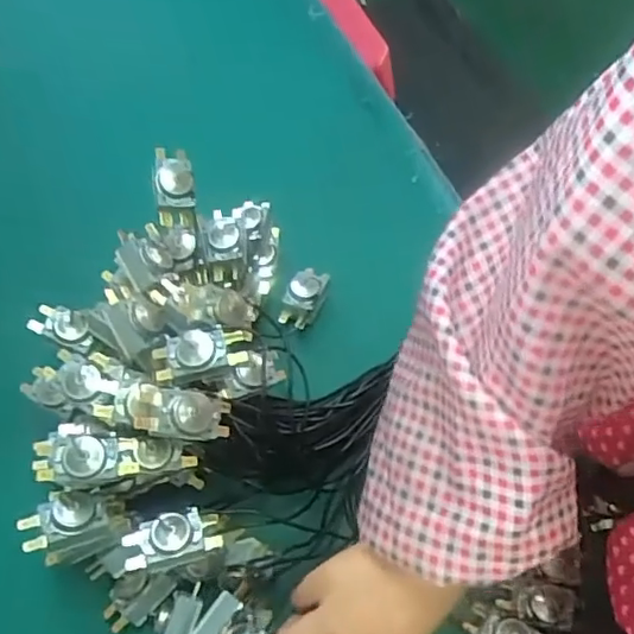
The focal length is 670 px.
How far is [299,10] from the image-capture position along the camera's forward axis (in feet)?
2.31

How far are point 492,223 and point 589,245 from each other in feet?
0.38

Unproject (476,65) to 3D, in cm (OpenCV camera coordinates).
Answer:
(41.6, -65.4, 174.5)

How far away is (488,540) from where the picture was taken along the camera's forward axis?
33.5cm

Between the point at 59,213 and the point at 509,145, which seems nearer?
the point at 59,213

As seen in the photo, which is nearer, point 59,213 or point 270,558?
point 270,558

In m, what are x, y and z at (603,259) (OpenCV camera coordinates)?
(0.111, -0.022, 0.260)

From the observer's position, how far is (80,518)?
1.333ft

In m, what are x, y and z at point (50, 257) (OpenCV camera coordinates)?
(-0.333, -0.075, 0.836)

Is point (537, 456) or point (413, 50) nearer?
point (537, 456)

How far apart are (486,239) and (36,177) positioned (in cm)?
62.0

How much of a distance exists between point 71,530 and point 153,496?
0.07 m

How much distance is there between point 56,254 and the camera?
2.743 ft

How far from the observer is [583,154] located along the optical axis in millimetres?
257

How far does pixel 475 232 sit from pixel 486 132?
1.43 metres

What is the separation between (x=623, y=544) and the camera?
0.40 metres

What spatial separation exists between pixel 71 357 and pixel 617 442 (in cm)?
34.9

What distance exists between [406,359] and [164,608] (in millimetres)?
236

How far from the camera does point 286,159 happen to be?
779 millimetres

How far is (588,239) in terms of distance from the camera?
259 mm

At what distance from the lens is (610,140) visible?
0.806ft

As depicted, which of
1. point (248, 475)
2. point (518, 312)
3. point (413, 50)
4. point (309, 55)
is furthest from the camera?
point (413, 50)

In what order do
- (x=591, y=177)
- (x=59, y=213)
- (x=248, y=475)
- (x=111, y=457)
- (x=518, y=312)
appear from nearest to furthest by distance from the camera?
(x=591, y=177) → (x=518, y=312) → (x=111, y=457) → (x=248, y=475) → (x=59, y=213)
